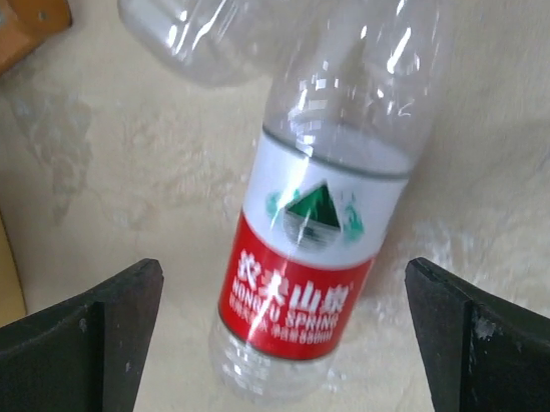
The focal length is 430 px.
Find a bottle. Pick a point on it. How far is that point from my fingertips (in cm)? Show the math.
Where the fingertips would meet: at (283, 266), depth ≈ 15.0 cm
Bottle: at (328, 244), depth ≈ 15.6 cm
Forward = object depth − fingertip depth = 15.6 − 15.0 = 0.6 cm
Right of the fingertips ≈ 1.6 cm
Down from the fingertips ≈ -0.7 cm
Total distance = √(forward² + right² + down²) = √(0.6² + 1.6² + (-0.7)²) = 1.8 cm
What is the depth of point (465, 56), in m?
0.172
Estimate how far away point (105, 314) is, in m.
0.103
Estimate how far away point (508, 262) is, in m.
0.183
